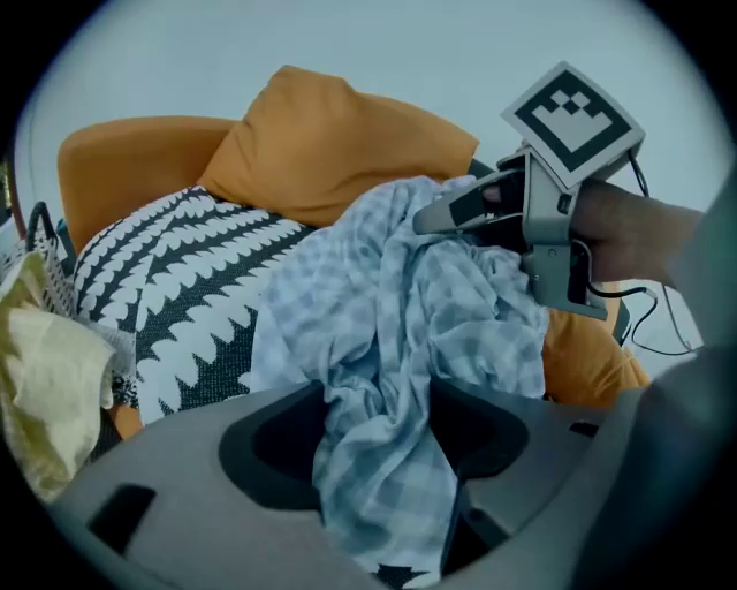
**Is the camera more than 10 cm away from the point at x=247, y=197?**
yes

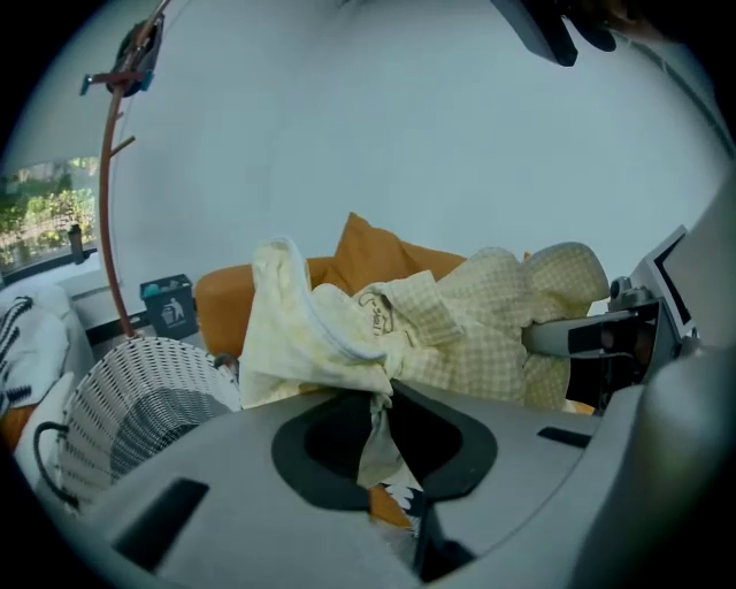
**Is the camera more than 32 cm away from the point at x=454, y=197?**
yes

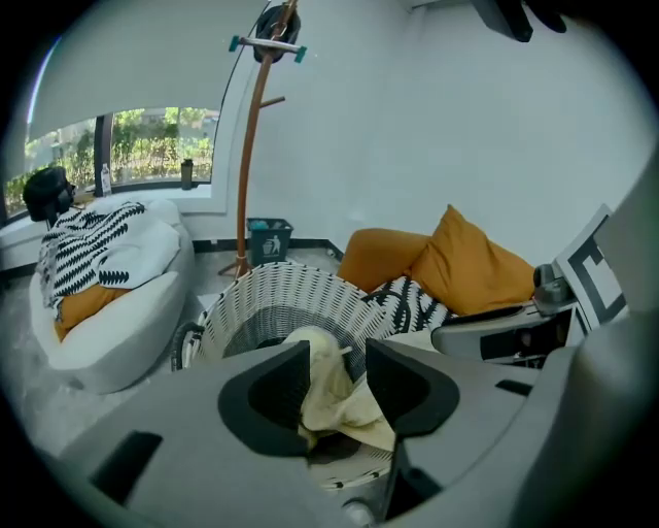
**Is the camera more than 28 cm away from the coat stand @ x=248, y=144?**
yes

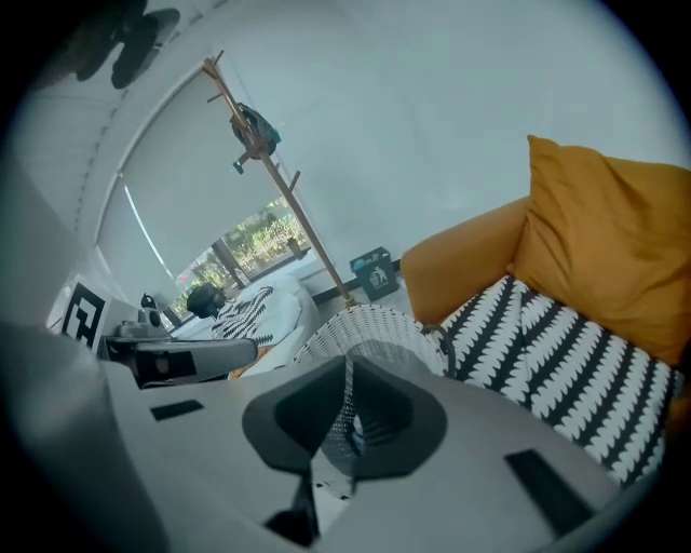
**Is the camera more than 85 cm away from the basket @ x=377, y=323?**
no

